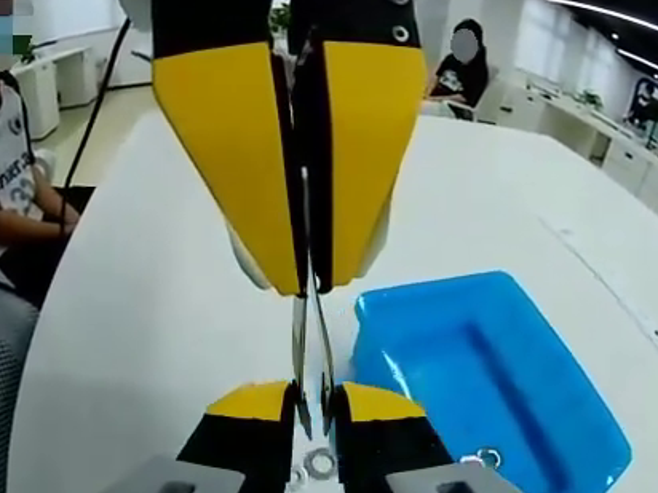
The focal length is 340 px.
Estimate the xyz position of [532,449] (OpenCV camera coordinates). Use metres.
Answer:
(0.131, 0.132, 0.159)

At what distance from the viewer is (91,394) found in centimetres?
15.3

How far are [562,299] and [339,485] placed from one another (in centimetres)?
27.8

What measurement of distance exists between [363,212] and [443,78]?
94.94 inches

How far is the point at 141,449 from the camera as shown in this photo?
0.138m

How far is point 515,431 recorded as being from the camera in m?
0.170

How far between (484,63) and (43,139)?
12.135 ft

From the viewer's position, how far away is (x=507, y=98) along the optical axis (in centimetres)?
325.4

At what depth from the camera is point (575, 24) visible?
3.425 m

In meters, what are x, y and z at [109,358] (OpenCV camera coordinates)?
(-0.141, 0.074, 0.177)

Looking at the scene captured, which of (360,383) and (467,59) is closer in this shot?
(360,383)

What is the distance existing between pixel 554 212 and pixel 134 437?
0.566 m

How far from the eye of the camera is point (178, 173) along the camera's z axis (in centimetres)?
37.8

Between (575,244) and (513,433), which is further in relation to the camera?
(575,244)

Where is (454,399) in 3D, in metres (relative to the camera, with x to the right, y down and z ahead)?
(0.080, 0.099, 0.190)

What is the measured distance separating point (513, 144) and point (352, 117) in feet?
2.693

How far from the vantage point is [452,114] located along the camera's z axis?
1998mm

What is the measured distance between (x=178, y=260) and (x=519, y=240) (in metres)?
0.366

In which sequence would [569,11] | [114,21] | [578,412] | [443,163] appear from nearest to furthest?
1. [578,412]
2. [443,163]
3. [114,21]
4. [569,11]

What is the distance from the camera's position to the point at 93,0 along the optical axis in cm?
249.0

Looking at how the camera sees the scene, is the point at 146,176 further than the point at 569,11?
No

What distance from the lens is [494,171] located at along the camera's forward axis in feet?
1.727

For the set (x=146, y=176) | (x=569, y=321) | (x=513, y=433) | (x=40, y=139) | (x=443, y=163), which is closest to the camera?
(x=513, y=433)
